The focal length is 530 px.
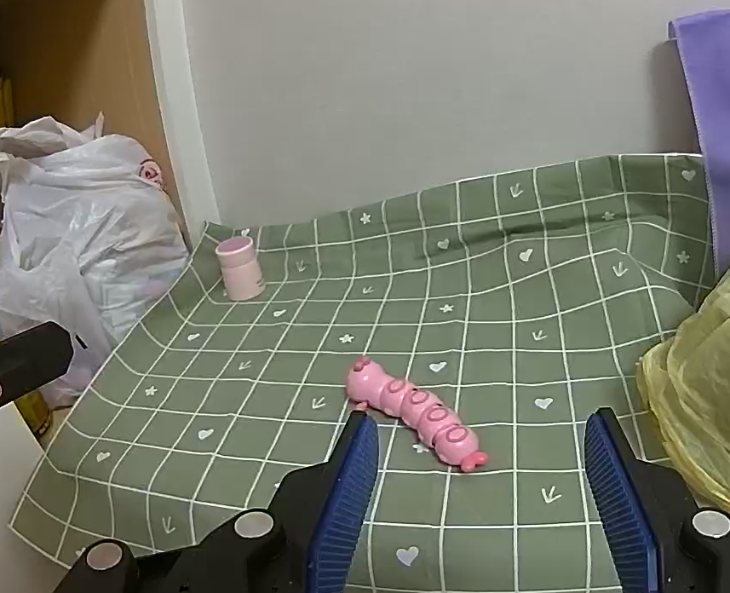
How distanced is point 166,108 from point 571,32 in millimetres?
485

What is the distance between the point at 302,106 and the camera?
60.7 centimetres

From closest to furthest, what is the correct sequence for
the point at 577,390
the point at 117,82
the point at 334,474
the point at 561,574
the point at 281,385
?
the point at 334,474
the point at 561,574
the point at 577,390
the point at 281,385
the point at 117,82

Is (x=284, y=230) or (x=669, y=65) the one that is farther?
(x=284, y=230)

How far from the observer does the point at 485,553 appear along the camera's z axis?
0.30 meters

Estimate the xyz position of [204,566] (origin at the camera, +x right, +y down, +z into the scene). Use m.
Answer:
(-0.027, 0.041, 0.071)

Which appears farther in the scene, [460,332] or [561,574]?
[460,332]

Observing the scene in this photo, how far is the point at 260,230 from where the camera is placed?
0.70 m

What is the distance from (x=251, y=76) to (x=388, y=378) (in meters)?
0.42

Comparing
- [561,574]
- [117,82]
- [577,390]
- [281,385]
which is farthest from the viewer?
[117,82]

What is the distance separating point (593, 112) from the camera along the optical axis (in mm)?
505

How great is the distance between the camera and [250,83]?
610 mm

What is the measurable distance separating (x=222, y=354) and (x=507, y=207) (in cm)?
34.5

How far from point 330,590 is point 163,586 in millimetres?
29

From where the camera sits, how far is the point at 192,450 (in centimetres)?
42.5

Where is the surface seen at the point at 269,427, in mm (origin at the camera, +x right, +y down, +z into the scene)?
(-85, 111, 439)

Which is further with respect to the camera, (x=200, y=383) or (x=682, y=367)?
(x=200, y=383)

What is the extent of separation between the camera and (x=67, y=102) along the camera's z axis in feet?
2.04

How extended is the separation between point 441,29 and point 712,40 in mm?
286

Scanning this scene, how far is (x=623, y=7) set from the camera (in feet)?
1.43

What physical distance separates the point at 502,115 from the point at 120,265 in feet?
1.48

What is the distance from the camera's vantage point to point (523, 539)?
0.30 m

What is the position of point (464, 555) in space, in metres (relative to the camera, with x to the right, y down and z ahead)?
(0.058, 0.169, 0.306)
